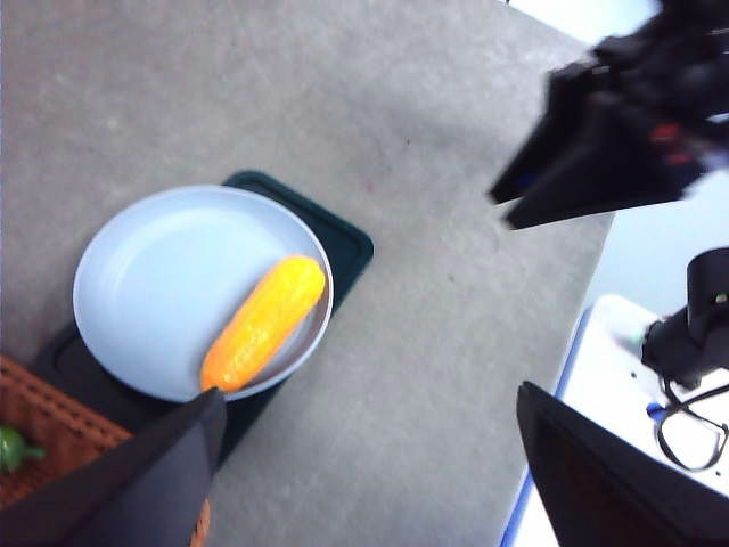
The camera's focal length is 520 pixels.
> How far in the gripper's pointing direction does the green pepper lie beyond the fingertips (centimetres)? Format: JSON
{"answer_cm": 16.2}
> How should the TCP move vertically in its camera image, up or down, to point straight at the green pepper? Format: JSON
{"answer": "down"}
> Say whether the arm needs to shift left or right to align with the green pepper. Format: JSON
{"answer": "left"}
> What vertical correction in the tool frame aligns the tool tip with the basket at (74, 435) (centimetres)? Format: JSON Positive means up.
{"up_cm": -13.8}
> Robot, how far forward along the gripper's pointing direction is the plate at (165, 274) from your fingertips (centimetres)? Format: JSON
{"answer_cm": 32.4}
